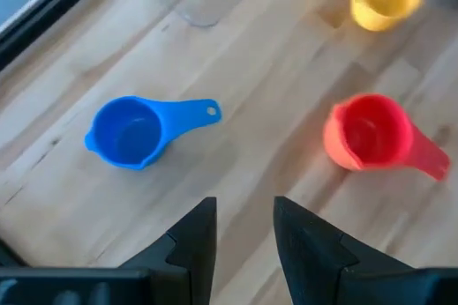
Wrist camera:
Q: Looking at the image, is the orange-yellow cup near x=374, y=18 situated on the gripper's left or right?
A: right
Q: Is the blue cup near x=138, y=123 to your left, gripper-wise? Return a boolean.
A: True
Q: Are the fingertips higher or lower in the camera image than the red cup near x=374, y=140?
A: Lower
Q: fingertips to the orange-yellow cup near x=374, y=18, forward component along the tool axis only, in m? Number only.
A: 0.300
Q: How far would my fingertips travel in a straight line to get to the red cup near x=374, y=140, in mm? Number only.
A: 305
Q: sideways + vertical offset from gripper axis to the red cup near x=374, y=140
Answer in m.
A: right by 0.178, then down by 0.041
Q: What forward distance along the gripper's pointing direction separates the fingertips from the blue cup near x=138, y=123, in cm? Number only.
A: 24.0
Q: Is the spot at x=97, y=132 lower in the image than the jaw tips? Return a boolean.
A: False
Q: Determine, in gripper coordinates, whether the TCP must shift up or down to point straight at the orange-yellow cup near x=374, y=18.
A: up
